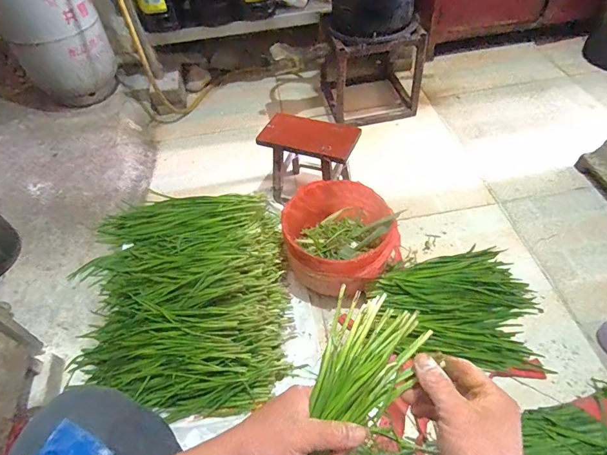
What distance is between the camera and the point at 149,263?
3.471 ft

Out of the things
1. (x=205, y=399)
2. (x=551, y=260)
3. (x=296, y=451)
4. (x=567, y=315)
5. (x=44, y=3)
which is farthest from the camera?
(x=44, y=3)

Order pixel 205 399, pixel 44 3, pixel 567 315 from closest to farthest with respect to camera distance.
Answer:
pixel 205 399, pixel 567 315, pixel 44 3

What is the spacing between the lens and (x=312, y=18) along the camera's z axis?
148.5 centimetres

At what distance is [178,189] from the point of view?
4.574ft

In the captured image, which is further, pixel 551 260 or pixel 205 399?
pixel 551 260

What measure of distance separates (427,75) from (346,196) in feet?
2.951

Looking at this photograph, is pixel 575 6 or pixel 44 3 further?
pixel 575 6

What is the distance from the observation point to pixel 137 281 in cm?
102.8

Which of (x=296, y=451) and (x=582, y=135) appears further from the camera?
(x=582, y=135)

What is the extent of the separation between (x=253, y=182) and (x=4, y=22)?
1.151 meters

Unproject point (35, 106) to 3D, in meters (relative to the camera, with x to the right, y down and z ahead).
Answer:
(-1.107, -0.500, 1.556)

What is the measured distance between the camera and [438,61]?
1.686 meters

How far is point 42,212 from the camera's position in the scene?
121.6 centimetres

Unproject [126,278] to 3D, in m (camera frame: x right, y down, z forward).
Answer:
(-0.506, 0.146, 1.074)

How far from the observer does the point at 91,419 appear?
40.6cm

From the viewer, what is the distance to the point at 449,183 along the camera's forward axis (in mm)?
1232

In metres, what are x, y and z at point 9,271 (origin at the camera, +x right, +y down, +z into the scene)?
(-0.825, 0.124, 1.058)

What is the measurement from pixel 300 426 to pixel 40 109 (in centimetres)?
173.7

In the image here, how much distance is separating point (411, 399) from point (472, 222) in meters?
0.885

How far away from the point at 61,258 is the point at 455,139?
1352 millimetres

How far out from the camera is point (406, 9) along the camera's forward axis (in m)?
1.203

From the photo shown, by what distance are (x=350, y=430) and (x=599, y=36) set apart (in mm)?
1892
